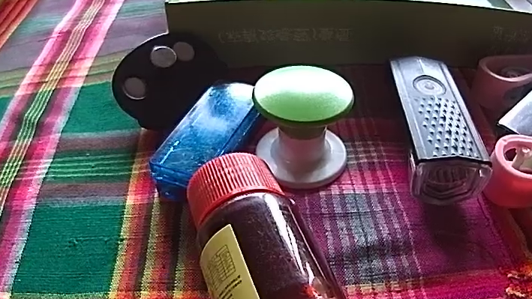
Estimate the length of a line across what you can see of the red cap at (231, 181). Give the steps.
True span ≈ 2.5 cm
Edges: (186, 199), (268, 168)
Span in pixels = sqrt((268 - 186)^2 + (199 - 168)^2) = 88 px
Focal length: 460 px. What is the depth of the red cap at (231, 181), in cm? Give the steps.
Distance from the camera = focal length * true span / span in pixels = 460 * 2.5 / 88 = 13.1 cm
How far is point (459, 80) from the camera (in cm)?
20.6
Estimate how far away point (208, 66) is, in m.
0.190
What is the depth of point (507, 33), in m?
0.197
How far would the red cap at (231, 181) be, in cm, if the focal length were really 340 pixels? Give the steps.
Distance from the camera = focal length * true span / span in pixels = 340 * 2.5 / 88 = 9.7 cm
